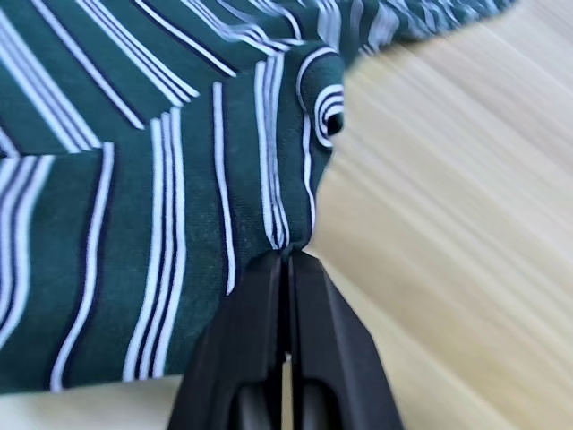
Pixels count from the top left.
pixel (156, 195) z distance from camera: 0.116 metres
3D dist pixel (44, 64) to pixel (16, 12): 0.047 metres
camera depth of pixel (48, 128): 0.131 metres
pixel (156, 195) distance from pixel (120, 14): 0.128 metres
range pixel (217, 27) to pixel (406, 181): 0.140 metres
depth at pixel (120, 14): 0.159 metres
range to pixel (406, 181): 0.145 metres
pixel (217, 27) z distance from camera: 0.159 metres
